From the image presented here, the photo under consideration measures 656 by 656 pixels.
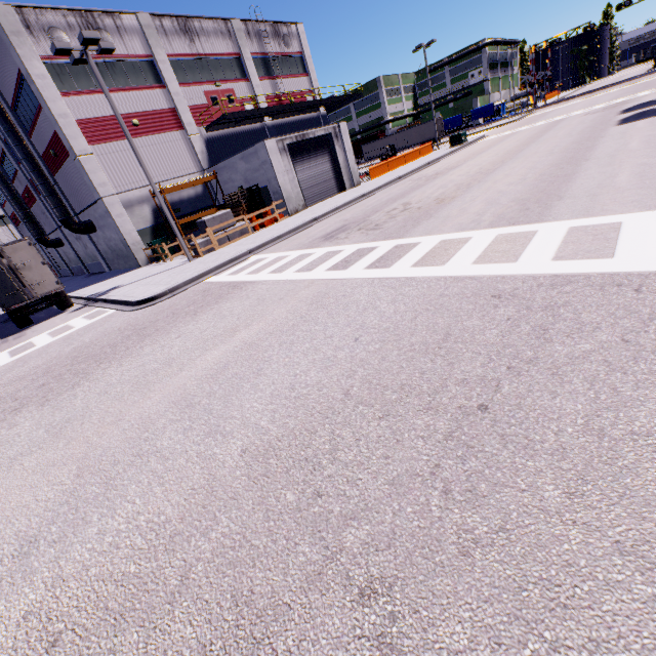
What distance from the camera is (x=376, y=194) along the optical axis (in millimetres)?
21625

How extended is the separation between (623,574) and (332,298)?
615 cm

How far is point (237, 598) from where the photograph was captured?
8.34 feet

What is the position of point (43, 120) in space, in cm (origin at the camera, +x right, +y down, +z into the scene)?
(-1843, -1345, 2125)

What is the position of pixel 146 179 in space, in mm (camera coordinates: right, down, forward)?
(-13044, -10619, 23516)

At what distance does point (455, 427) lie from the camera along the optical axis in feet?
10.9

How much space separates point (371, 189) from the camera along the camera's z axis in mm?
22562

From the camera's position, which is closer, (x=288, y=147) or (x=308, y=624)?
(x=308, y=624)

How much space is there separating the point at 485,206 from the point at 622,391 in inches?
352

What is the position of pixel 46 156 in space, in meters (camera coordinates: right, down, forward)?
(-20.92, -12.77, 24.39)

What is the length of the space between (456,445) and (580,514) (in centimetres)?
100

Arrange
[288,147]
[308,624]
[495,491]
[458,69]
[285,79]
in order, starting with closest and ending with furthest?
[308,624], [495,491], [288,147], [285,79], [458,69]

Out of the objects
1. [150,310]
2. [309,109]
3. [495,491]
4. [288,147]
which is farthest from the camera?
[309,109]

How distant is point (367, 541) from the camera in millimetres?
2615

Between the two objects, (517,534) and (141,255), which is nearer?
(517,534)

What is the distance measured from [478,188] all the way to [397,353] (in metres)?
11.7

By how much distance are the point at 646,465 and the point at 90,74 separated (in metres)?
30.6

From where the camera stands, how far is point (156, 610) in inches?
104

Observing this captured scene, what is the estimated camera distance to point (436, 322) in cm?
522

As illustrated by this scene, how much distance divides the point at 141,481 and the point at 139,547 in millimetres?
989

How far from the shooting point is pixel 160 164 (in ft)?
79.1

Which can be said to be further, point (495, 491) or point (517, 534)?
point (495, 491)

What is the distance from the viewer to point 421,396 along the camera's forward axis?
3865mm
